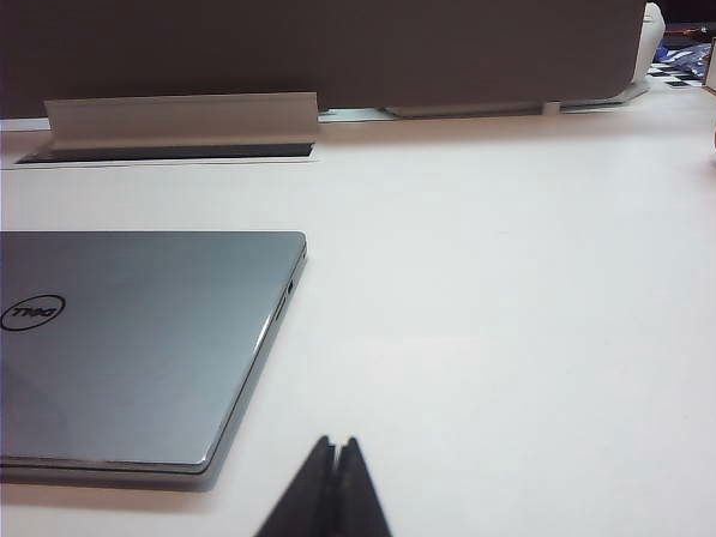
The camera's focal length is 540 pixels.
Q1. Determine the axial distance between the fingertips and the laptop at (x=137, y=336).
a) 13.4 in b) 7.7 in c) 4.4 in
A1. b

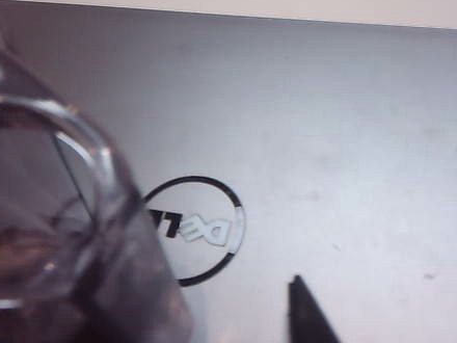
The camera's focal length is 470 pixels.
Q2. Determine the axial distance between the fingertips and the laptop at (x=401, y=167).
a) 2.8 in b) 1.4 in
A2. a

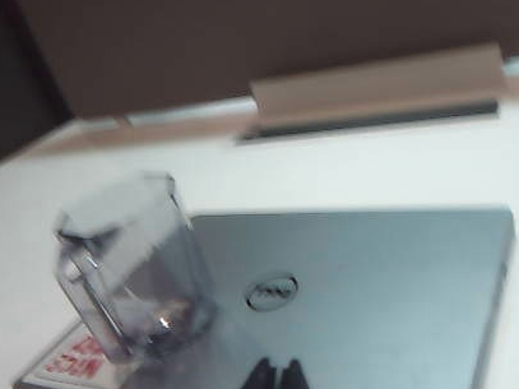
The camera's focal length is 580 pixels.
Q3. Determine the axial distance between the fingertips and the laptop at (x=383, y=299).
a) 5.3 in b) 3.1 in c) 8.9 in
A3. c

